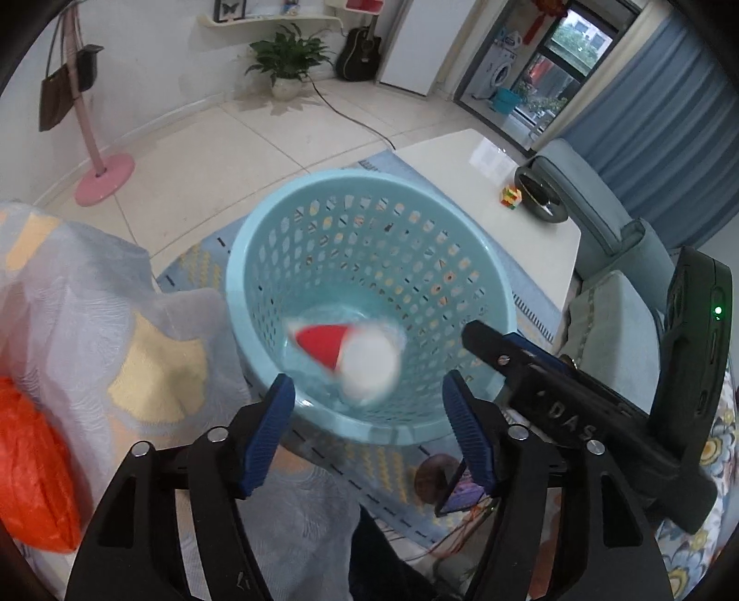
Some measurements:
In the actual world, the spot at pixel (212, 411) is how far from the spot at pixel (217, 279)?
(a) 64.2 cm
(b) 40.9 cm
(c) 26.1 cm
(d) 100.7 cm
(b)
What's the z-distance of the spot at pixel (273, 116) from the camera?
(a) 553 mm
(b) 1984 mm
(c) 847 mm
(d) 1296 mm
(d)
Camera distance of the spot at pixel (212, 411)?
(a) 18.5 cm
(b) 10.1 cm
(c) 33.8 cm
(b)
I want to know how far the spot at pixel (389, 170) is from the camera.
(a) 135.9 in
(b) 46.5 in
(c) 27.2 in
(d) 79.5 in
(c)
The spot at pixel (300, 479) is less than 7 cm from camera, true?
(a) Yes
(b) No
(b)
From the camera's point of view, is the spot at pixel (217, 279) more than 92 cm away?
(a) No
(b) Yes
(a)
